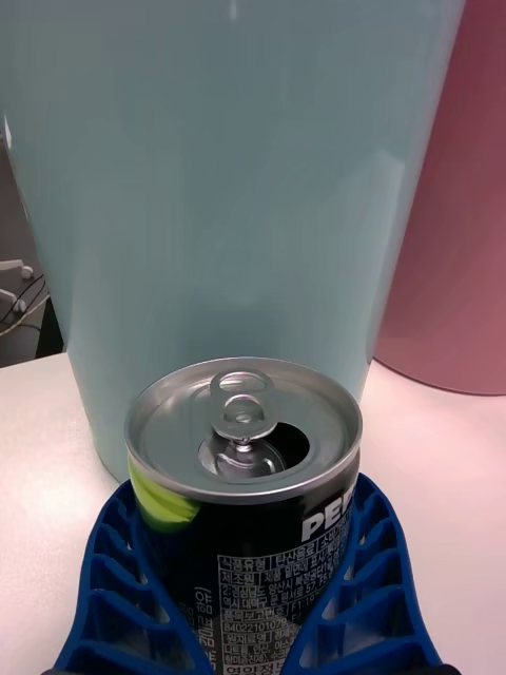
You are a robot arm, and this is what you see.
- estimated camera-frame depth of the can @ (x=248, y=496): 81mm
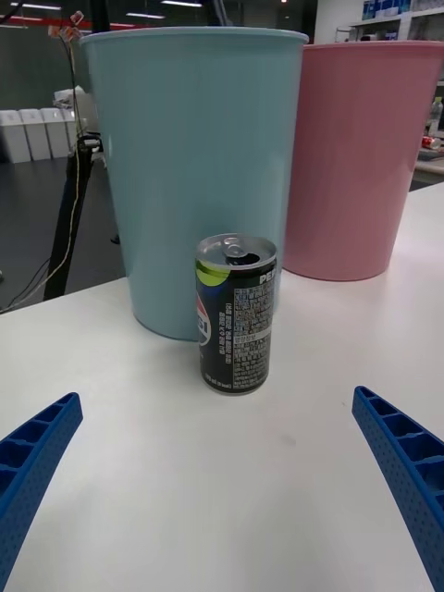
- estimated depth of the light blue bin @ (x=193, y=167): 238mm
